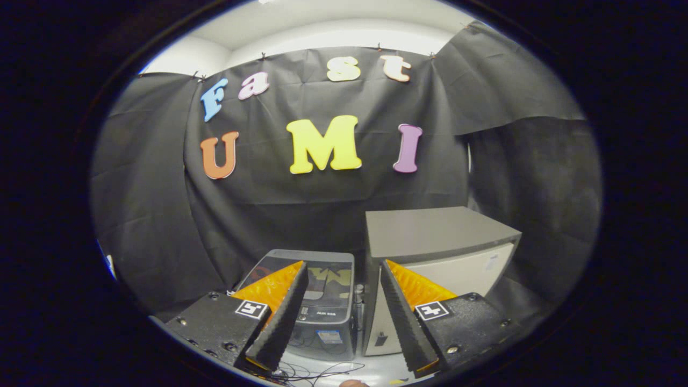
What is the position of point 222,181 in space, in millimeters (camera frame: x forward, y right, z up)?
(854, -779, 97)

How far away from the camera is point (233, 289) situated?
3.127ft

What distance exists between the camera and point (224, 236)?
937 millimetres

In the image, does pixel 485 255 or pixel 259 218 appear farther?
pixel 259 218

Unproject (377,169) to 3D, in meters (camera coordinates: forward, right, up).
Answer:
(0.851, 0.144, 0.153)

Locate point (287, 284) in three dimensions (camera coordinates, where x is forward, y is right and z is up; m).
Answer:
(0.101, -0.043, -0.071)

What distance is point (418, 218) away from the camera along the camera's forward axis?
0.48 m

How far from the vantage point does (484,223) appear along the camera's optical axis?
1.168 feet

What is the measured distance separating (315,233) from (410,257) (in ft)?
2.42

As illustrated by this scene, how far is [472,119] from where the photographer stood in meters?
0.61

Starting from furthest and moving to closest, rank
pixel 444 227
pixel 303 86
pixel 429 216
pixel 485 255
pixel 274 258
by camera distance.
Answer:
pixel 303 86
pixel 274 258
pixel 429 216
pixel 444 227
pixel 485 255

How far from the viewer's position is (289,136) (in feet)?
2.61

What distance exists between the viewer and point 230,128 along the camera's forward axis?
2.597 feet

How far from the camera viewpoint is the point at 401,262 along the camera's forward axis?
0.28 metres

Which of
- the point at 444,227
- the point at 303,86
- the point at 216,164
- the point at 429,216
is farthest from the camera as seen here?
the point at 216,164

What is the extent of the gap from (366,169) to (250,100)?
2.827ft

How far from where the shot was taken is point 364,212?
0.91 metres

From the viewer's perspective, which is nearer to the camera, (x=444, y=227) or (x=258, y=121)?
(x=444, y=227)

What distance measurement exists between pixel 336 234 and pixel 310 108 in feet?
2.57

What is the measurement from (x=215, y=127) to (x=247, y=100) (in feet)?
0.98

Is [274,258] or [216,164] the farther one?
[216,164]

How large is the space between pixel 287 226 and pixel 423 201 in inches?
30.64

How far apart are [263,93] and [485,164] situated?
1284 millimetres
